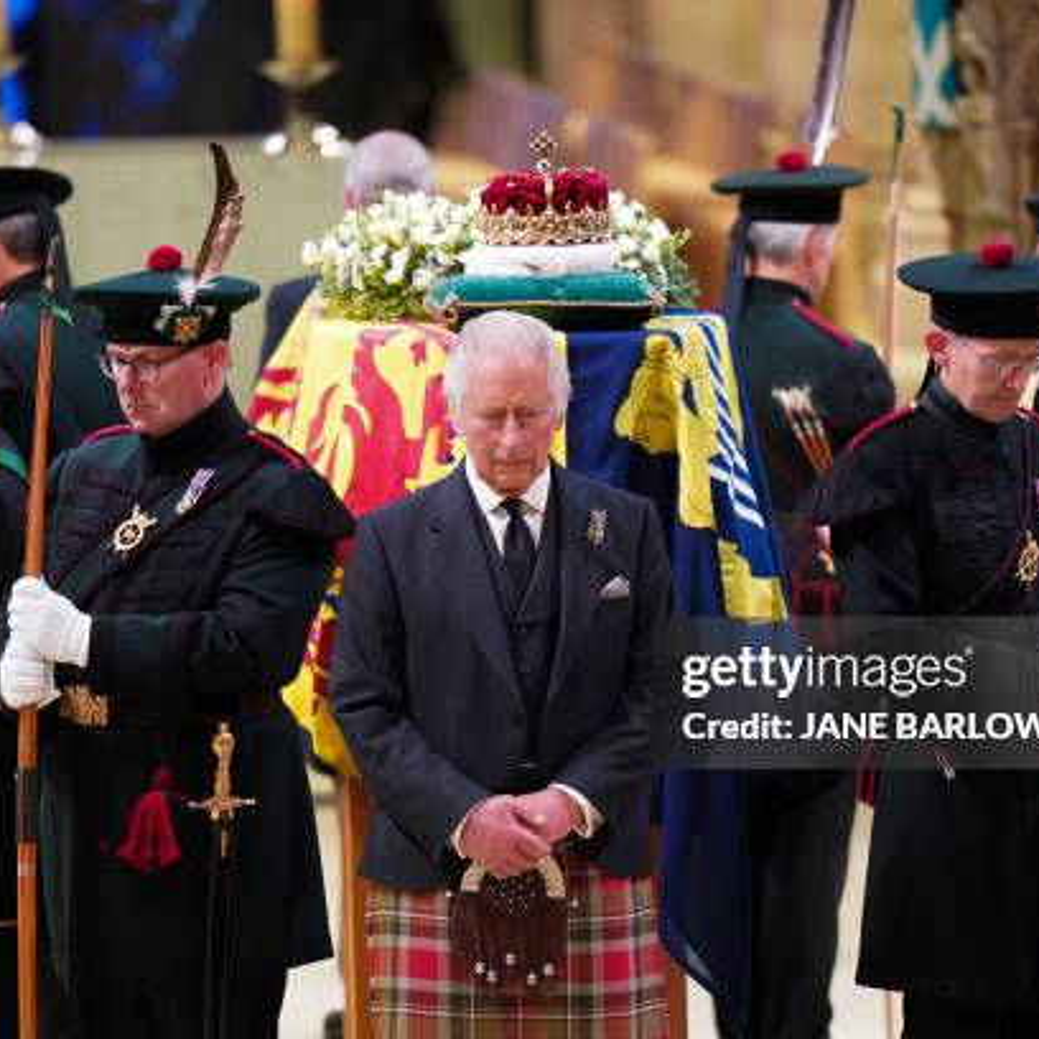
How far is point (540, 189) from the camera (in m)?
13.883
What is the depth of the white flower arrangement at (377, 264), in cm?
1471.1
